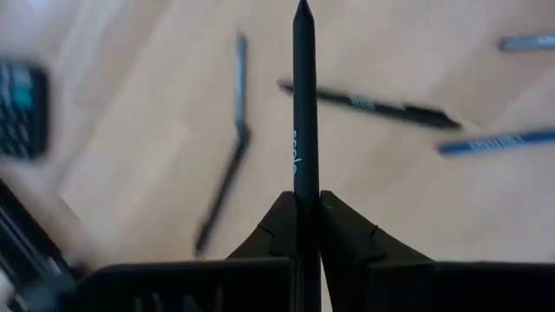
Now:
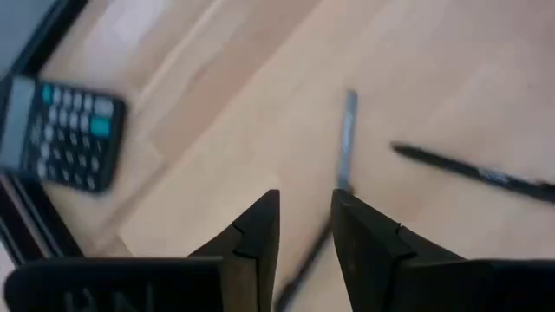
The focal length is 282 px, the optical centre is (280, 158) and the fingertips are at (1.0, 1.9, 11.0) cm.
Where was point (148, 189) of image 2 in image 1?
[80, 150]
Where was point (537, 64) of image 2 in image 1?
out of view
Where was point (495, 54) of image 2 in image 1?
out of view
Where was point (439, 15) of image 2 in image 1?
out of view
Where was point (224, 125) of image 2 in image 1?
[135, 81]
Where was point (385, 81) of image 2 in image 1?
[270, 20]
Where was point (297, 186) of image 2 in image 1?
[203, 133]
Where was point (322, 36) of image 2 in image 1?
out of view
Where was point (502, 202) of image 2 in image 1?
[375, 126]
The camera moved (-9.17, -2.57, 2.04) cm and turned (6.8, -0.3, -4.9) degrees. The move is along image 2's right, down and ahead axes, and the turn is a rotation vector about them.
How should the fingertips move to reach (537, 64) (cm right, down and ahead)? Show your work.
Same point in image 1: out of view, so can't triangulate
Estimated depth ≈ 21.6 cm
Right of the camera ≈ 20.0 cm
Down from the camera ≈ -7.3 cm
Offset = (right, down, depth) - fingertips = (20.0, -7.3, 21.6) - (1.0, 1.9, 11.0) = (19.0, -9.2, 10.6) cm
Between the fingers? no
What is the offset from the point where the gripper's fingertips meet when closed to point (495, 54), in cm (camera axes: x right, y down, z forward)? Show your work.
Same point in image 1: out of view, so can't triangulate
Estimated depth ≈ 22.4 cm
Right of the camera ≈ 17.4 cm
Down from the camera ≈ -8.4 cm
Offset = (right, down, depth) - fingertips = (17.4, -8.4, 22.4) - (1.0, 1.9, 11.0) = (16.4, -10.3, 11.4) cm
Between the fingers? no
